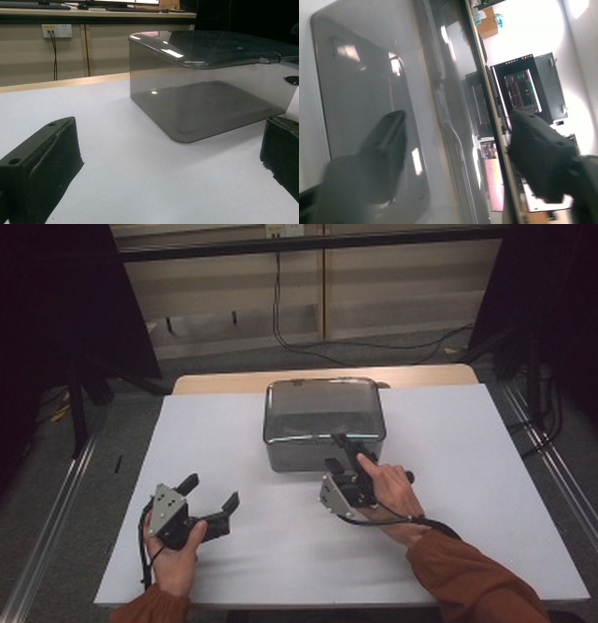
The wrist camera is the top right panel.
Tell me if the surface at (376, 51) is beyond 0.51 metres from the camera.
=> nope
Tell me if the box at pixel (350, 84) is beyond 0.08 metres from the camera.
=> yep
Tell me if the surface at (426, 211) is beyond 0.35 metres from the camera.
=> nope
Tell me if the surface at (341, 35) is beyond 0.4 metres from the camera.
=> nope
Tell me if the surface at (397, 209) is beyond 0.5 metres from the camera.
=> nope
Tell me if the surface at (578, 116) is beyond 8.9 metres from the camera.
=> nope
